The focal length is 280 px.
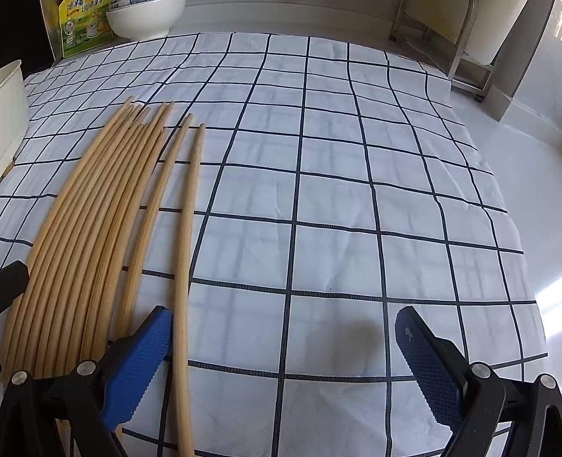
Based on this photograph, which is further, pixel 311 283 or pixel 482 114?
pixel 482 114

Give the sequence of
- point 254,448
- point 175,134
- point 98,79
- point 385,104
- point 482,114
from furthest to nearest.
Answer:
1. point 482,114
2. point 98,79
3. point 385,104
4. point 175,134
5. point 254,448

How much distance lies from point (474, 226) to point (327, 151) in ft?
0.38

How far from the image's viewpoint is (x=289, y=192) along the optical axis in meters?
0.16

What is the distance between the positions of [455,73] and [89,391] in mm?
452

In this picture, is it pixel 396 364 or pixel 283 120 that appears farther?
pixel 283 120

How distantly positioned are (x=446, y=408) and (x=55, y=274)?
0.606ft

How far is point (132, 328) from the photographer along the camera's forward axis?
0.11 metres

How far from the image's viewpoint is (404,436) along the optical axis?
0.276 feet

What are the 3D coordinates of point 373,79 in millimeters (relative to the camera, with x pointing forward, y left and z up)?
(261, -101, 166)

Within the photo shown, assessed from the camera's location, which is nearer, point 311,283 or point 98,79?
point 311,283

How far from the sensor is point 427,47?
0.35 metres

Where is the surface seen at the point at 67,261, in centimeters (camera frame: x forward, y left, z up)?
(11.8, 11.8, -1.7)

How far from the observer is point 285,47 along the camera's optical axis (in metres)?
0.27

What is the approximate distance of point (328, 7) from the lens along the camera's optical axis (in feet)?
1.23

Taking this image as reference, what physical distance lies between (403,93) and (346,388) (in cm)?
28.4

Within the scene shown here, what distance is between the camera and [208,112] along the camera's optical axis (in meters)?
0.20

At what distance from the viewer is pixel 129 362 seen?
2.75 inches

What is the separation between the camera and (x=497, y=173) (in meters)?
0.20

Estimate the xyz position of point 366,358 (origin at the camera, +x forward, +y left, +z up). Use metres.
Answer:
(0.107, -0.037, -0.056)

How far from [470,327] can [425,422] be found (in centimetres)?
5.7

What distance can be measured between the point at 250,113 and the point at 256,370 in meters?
0.18

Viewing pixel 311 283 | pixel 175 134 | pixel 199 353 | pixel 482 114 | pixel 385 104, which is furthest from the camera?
pixel 482 114
